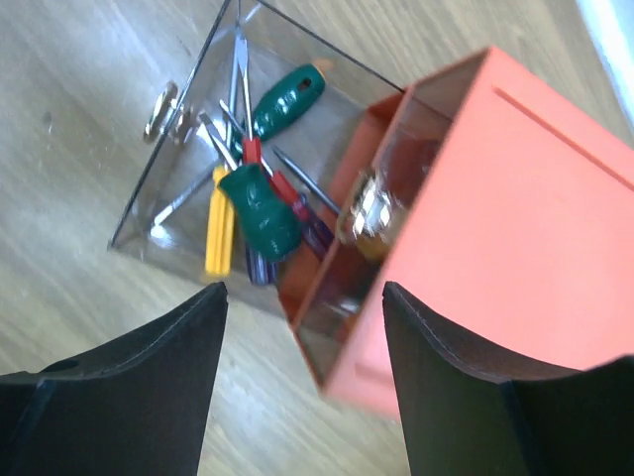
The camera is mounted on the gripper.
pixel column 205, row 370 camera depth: 12.1cm.
